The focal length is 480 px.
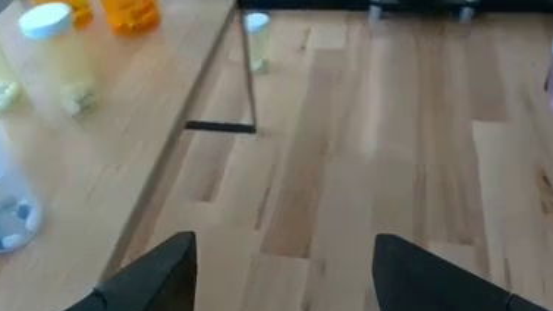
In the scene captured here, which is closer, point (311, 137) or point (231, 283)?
point (231, 283)

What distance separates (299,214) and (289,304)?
0.082m

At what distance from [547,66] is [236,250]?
1.243 ft

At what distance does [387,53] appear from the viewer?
54.8cm

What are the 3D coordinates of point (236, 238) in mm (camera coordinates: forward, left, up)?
(387, 33, -68)

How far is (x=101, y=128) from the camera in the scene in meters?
0.270

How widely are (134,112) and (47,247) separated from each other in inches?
3.78

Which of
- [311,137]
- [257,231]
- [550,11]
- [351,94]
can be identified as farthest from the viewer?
[550,11]

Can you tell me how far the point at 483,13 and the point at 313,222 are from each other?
370 millimetres

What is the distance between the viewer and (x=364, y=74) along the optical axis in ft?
1.722

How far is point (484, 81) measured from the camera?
500 millimetres

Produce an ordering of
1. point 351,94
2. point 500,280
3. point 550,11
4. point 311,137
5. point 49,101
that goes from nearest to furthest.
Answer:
point 49,101 < point 500,280 < point 311,137 < point 351,94 < point 550,11

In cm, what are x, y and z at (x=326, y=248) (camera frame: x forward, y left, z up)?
(37.4, -3.9, -7.4)

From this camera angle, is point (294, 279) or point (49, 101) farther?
point (294, 279)

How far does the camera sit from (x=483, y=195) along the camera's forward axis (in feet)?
1.311

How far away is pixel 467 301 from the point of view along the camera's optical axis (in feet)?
0.239

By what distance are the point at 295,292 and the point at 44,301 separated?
0.641 feet

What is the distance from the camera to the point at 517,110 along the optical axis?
467 mm

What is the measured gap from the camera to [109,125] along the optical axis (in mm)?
272

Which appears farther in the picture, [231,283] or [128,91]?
[231,283]

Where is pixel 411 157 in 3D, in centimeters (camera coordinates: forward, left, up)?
(43.4, -12.1, -0.2)

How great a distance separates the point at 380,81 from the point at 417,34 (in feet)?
0.331

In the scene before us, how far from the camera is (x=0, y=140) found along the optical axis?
27.0 centimetres
